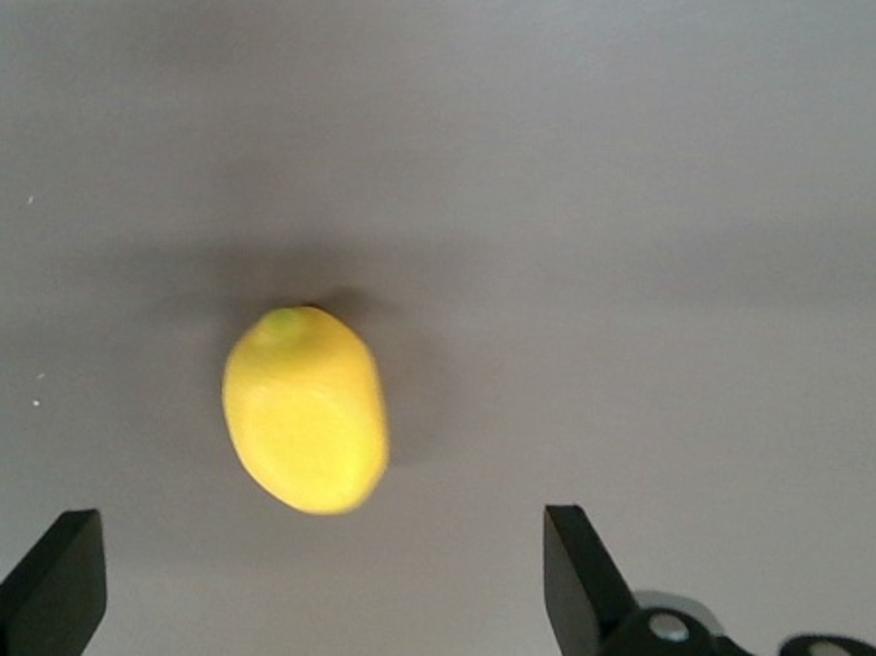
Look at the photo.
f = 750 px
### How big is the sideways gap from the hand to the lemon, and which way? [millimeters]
13 millimeters to the left

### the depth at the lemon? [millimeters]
276 millimeters

